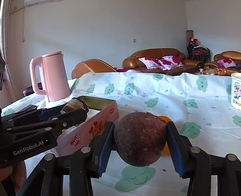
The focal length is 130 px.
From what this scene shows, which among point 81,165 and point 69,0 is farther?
point 69,0

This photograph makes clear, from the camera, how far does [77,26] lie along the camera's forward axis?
2.206 meters

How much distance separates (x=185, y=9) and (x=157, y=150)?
5.307 meters

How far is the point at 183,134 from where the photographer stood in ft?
0.749

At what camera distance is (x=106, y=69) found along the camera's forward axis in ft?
4.822

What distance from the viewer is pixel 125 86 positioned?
0.523 m

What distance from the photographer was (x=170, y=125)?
0.101 m

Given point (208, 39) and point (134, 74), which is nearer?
point (134, 74)

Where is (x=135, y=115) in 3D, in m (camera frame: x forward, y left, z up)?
(0.109, -0.013, -0.015)

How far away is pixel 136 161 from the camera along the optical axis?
0.313 feet

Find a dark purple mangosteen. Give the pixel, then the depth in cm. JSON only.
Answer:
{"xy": [140, 138], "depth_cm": 9.6}

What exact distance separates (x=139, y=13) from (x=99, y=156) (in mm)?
3506

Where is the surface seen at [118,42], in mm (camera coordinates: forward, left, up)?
(2743, 62, 1236)

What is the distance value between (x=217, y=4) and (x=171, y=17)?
1.772 metres

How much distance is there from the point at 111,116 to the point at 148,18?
3.472 metres

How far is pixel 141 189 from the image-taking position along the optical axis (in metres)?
0.145

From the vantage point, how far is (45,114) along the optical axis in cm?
16.8

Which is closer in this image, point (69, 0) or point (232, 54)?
point (69, 0)
